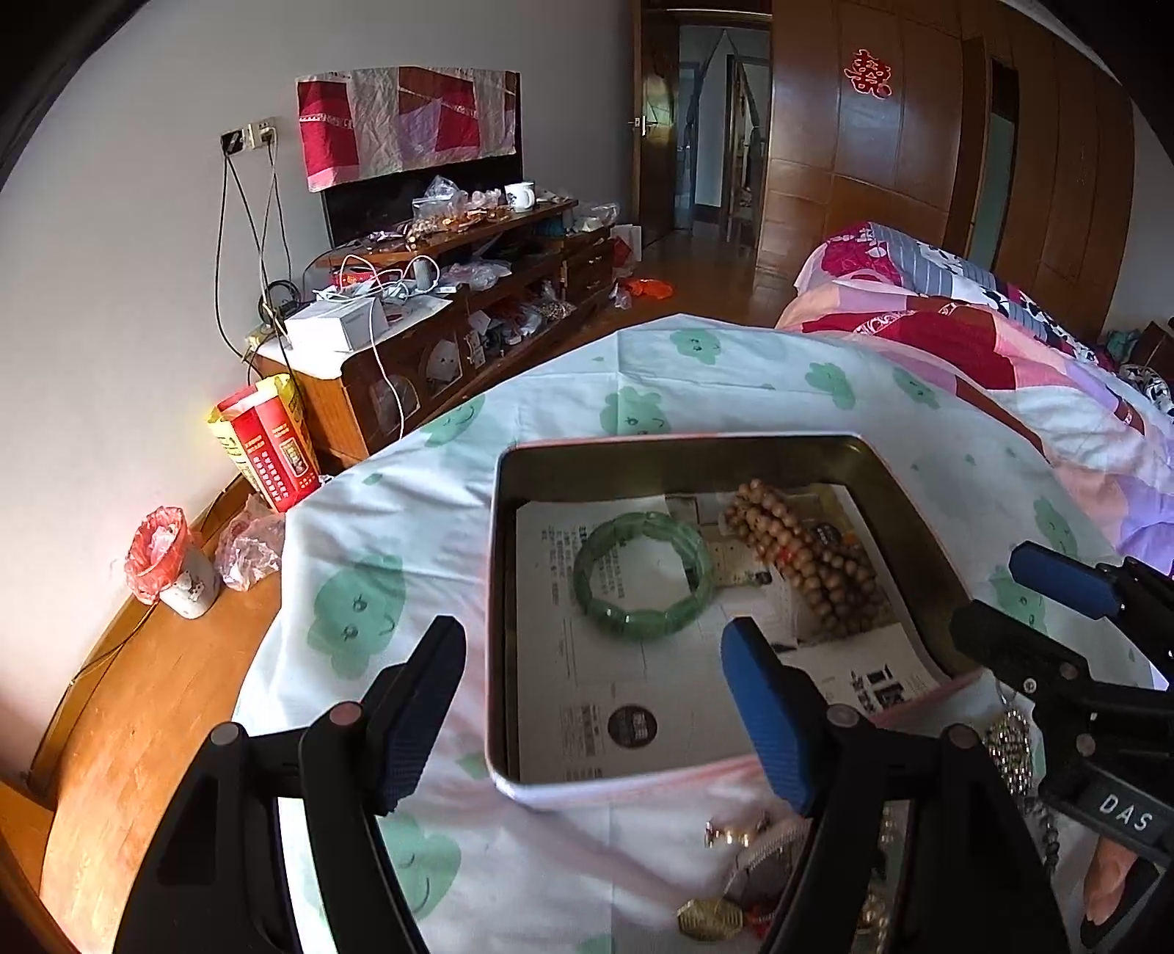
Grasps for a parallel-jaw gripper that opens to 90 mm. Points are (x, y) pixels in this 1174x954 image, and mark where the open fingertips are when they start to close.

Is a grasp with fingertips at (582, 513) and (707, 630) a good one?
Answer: No

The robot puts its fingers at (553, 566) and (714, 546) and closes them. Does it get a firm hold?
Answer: Yes

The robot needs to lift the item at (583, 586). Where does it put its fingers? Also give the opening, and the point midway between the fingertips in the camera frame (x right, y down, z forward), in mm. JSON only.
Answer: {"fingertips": [[554, 559], [734, 591]], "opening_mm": 84, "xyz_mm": [24, 32, 203]}

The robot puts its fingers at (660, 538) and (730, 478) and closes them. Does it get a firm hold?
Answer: No

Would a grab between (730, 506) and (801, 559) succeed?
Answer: No

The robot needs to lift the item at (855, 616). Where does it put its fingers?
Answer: [[769, 611], [817, 531]]

